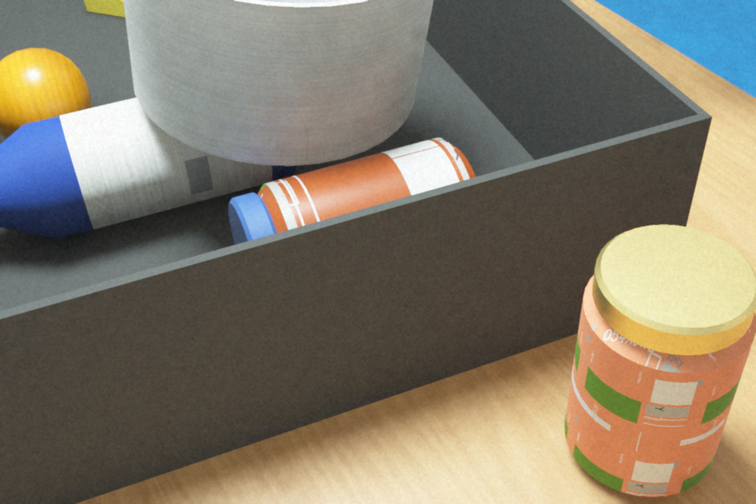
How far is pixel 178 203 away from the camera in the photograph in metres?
0.56

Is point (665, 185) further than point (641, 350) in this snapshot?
Yes

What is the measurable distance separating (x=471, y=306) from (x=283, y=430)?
4.26 inches

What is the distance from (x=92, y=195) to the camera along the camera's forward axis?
52.6 cm

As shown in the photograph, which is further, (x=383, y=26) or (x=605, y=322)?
(x=383, y=26)

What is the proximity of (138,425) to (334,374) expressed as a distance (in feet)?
0.30

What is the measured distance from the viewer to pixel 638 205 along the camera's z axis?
0.45 metres

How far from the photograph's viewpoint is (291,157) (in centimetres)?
49.7

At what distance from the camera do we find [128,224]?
1.885ft

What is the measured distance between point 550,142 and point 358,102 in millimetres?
148

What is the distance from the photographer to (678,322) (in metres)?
0.35

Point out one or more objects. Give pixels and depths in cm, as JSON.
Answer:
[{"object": "jar", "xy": [658, 358], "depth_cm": 36.3}]

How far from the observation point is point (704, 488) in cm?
42.5

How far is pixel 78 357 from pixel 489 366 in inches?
8.13

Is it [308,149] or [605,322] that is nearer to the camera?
[605,322]

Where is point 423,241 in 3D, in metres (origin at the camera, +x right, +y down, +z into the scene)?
(0.020, -0.005, 0.411)

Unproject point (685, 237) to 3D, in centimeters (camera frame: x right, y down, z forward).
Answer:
(12.6, -0.6, 38.9)

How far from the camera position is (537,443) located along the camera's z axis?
44.7cm
